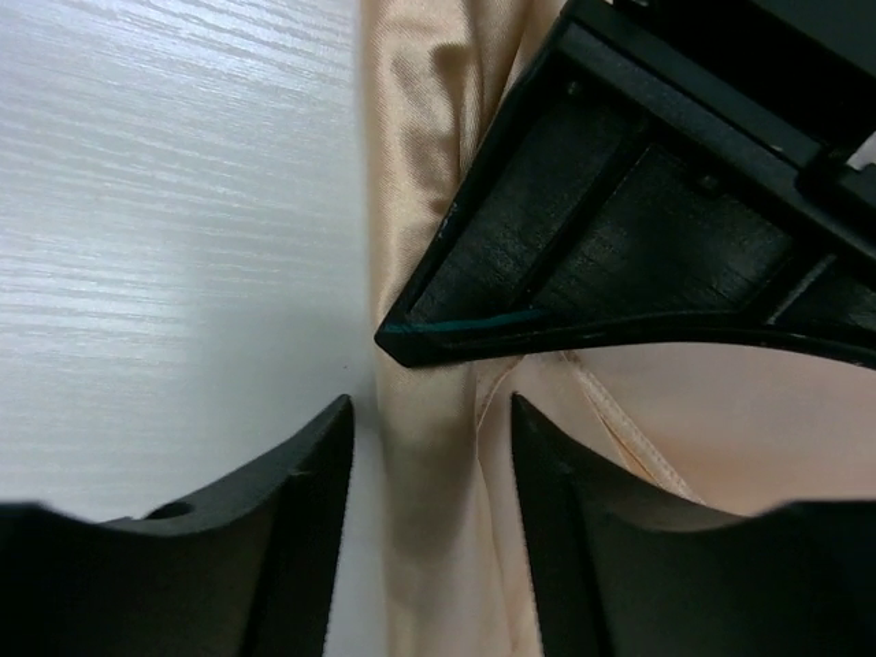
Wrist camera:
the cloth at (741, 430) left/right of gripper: right
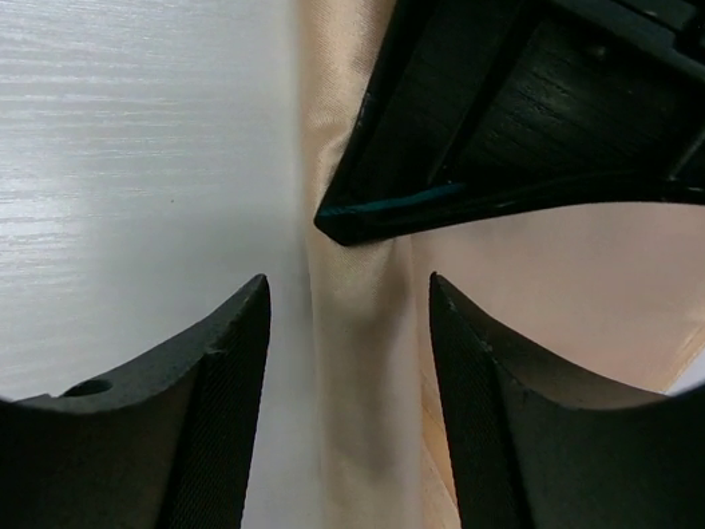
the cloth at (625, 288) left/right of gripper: right
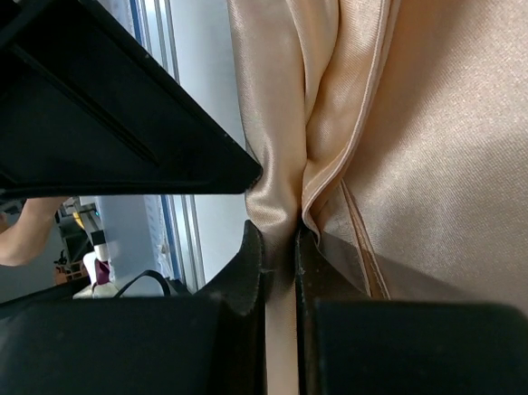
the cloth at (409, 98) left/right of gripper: right
